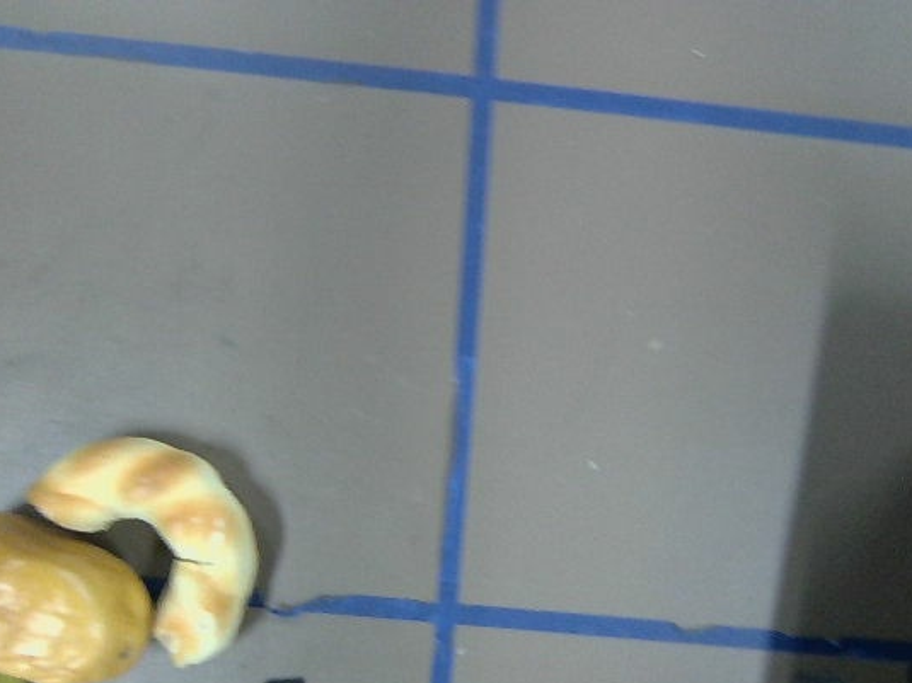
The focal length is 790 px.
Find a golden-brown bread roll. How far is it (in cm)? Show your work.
Pixel: (121, 477)
Edge pixels: (87, 446), (242, 619)
Apparent size = sqrt((242 - 87)^2 + (619 - 446)^2) = 232 px
True size ≈ 10.0 cm
Depth = focal length * true size / apparent size = 790 * 10.0 / 232 = 34.1 cm
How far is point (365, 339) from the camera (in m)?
0.357
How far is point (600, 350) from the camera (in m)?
0.361
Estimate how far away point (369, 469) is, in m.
0.360
